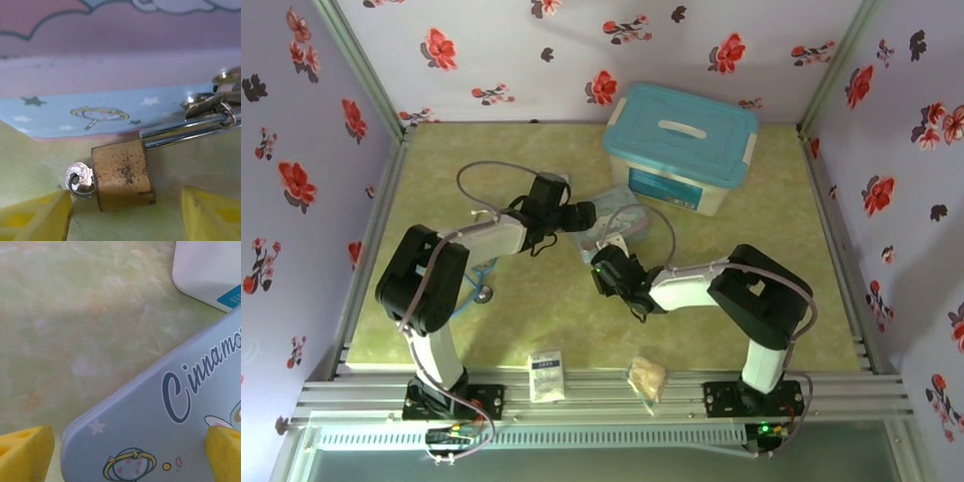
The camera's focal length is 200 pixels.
How far is the white box near (217,271) in front of your fingers, counting only the gripper's forward direction (centimetres)?

11.9 centimeters

To center the gripper's aim on the white box near (217,271), which vertical direction in the camera picture?

Up

The gripper needs to line up with the white box near (217,271); what side-to-side move does that take (centimetres)?

Right by 7.5 centimeters

